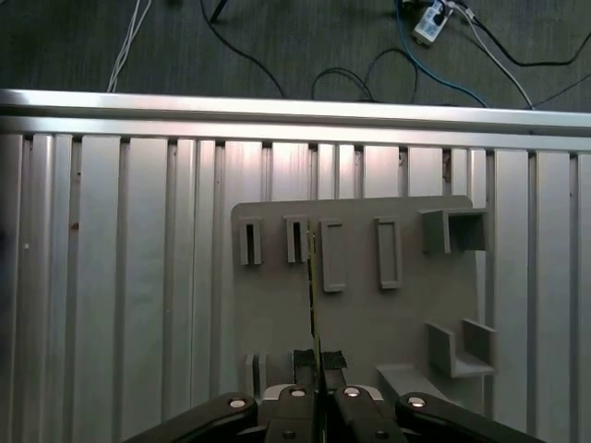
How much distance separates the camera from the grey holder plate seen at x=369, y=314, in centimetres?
around 30.7 cm
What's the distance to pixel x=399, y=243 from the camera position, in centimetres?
around 30.0 cm
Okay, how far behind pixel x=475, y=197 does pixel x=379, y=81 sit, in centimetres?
around 86.0 cm
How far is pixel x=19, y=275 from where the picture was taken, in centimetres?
around 29.8 cm
